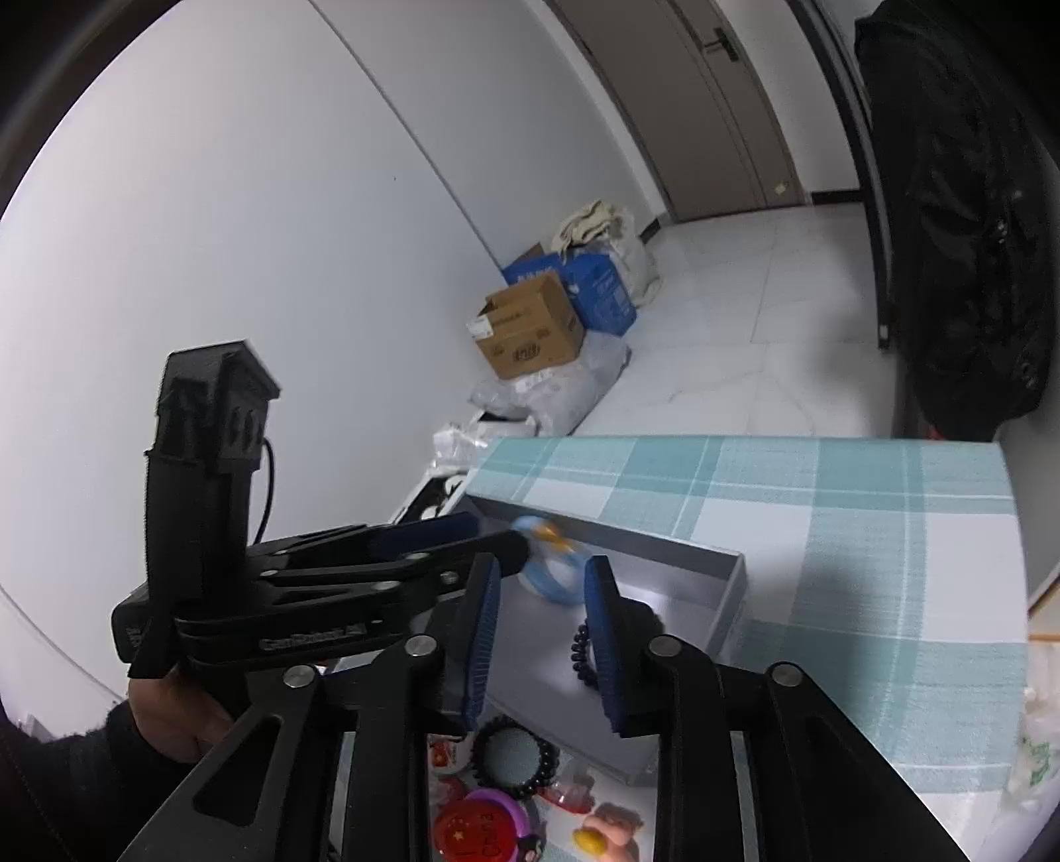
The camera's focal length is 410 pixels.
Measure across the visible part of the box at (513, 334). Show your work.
True size: about 29.5 cm
Edge pixels: (480, 349), (573, 309)
Apparent size = sqrt((573 - 480)^2 + (349 - 309)^2) = 101 px
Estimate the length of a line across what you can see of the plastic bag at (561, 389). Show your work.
True size: about 40.4 cm
Edge pixels: (506, 416), (628, 358)
Apparent size = sqrt((628 - 506)^2 + (416 - 358)^2) = 135 px
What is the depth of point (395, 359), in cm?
105.0
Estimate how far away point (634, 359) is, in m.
1.231
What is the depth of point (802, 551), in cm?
18.6
